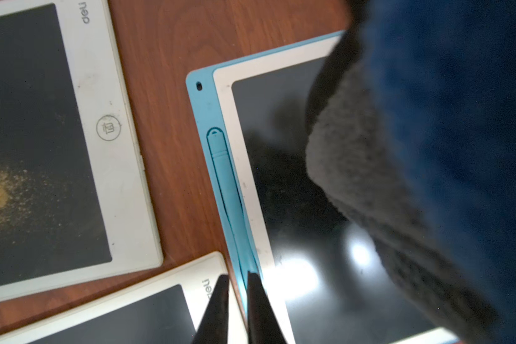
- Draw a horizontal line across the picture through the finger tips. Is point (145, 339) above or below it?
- Below
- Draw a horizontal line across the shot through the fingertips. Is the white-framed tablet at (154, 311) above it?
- No
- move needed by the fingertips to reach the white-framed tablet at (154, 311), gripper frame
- Left by 51 millimeters, down by 42 millimeters and forward by 12 millimeters
